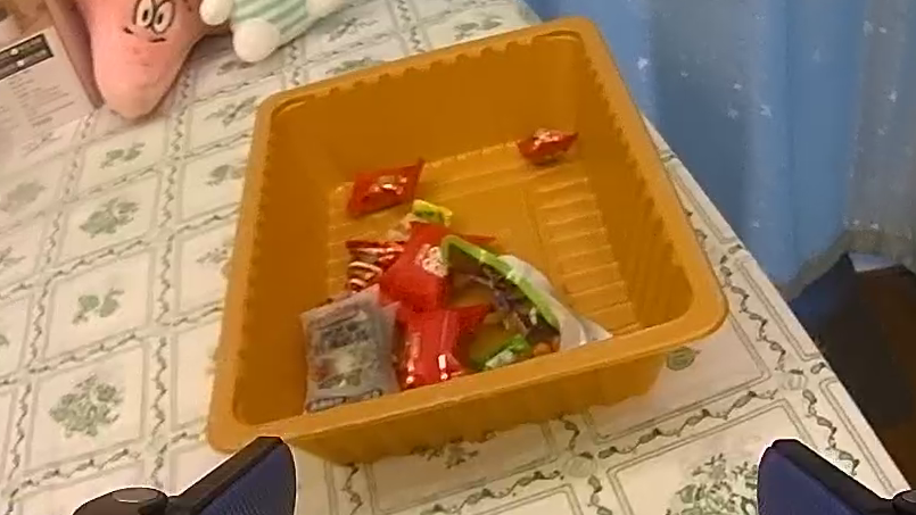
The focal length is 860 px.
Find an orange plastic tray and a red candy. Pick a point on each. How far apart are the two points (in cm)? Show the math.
Orange plastic tray: pixel (601, 223), depth ≈ 47.0 cm
Red candy: pixel (373, 187), depth ≈ 50.7 cm
Offset across the image ≈ 13.5 cm
Depth offset = 50.7 - 47.0 = 3.7 cm
Distance = √(offset across the image² + depth offset²) = √(13.5² + 3.7²) = 14.0 cm
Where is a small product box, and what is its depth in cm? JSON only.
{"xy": [1, 38], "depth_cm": 63.1}
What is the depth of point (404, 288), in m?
0.43
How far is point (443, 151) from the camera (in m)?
0.54
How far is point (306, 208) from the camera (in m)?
0.49
